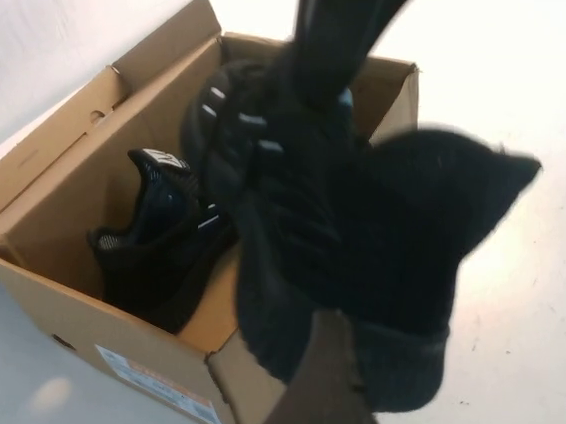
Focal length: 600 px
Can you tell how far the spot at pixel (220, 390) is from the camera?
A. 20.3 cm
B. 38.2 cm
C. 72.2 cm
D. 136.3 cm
B
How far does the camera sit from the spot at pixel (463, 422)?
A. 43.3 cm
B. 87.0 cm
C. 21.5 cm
A
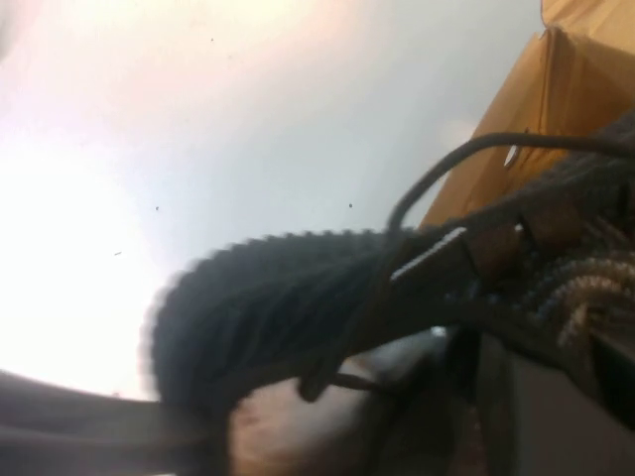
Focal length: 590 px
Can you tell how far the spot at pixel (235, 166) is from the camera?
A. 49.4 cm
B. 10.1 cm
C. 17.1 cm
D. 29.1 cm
A
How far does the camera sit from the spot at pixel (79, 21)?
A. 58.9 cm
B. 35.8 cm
A
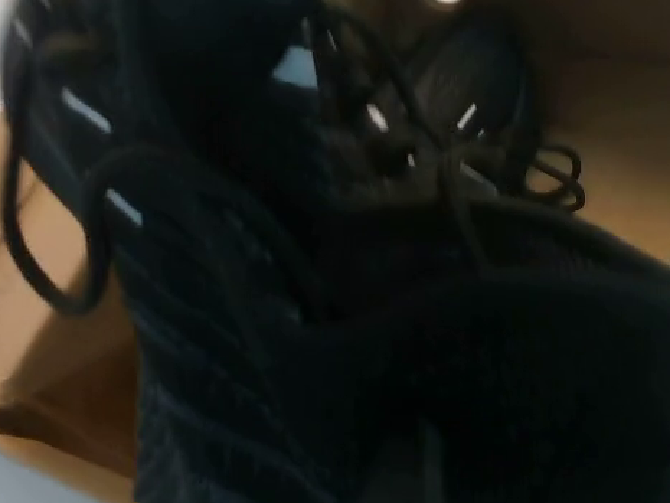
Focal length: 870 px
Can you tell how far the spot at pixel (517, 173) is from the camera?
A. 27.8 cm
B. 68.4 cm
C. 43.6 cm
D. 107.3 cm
C
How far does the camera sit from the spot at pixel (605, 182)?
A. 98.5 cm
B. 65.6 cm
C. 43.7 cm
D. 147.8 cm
C
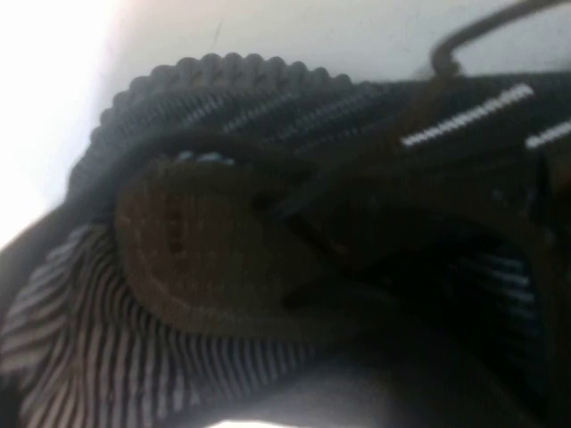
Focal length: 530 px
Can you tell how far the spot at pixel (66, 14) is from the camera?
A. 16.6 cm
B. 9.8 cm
A
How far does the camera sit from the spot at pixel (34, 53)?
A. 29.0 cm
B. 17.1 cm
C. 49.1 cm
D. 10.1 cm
B
